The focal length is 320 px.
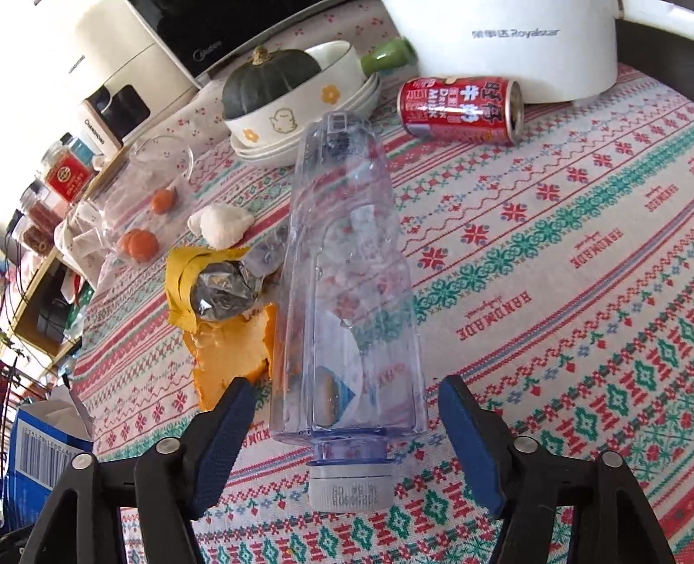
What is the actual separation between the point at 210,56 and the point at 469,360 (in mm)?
433

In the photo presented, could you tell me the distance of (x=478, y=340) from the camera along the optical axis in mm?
142

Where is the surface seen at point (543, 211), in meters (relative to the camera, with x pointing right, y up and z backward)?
(0.113, 0.047, -0.160)

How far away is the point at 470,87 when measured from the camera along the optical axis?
0.578ft

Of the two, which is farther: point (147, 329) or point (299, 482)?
point (147, 329)

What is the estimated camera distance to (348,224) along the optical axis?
119 millimetres

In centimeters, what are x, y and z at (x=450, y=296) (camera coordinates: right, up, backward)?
(5.3, -0.2, -16.1)

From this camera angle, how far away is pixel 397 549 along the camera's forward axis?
0.349 feet

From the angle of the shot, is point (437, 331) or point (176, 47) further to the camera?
point (176, 47)

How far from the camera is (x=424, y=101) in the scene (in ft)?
0.66

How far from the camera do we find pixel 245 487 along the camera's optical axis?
15.1 cm

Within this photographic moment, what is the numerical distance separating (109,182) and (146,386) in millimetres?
235

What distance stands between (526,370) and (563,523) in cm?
7.1

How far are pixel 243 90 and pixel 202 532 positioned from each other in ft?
1.10

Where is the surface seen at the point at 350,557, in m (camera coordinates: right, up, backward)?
(0.001, -0.120, -0.111)

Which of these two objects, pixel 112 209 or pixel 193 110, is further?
pixel 193 110

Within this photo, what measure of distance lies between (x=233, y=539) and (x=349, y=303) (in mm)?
156

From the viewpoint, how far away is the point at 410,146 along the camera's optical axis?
0.24m

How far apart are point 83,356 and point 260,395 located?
333mm

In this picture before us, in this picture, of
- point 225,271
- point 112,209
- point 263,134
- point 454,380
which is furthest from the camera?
point 112,209

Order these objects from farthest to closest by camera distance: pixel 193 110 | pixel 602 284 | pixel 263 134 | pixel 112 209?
pixel 193 110 → pixel 112 209 → pixel 263 134 → pixel 602 284

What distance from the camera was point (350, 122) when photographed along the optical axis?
190 millimetres

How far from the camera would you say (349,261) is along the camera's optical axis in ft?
0.34
